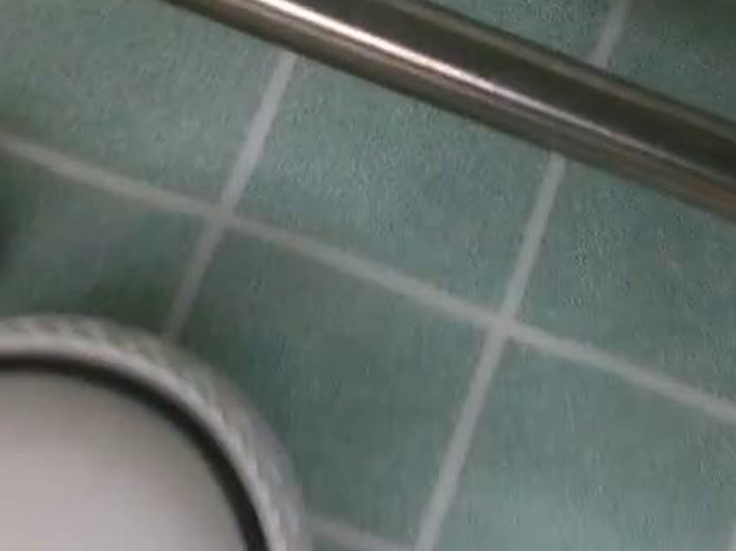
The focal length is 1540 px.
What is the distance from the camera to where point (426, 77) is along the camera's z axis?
176mm

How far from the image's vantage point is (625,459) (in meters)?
0.238

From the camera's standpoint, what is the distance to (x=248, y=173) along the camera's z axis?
245mm

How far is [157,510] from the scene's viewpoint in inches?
7.36

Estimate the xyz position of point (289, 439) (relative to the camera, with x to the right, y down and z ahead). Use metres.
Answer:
(-0.012, 0.025, 0.235)

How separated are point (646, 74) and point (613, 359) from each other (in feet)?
0.156

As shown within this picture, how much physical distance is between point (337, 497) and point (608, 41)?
0.086 metres

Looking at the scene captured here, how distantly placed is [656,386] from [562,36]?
0.059 m

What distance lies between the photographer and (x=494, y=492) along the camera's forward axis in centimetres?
23.6

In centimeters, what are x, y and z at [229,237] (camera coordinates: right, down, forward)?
(-2.1, -0.6, 24.2)

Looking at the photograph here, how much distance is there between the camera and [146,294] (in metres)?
0.240

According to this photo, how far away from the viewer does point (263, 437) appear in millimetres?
213

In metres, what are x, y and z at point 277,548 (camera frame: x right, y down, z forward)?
(-0.012, 0.035, 0.198)

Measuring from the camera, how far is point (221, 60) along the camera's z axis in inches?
9.78

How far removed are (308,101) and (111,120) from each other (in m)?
0.030

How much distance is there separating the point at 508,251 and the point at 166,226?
5.3 centimetres

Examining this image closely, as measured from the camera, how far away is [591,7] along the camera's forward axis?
0.254m
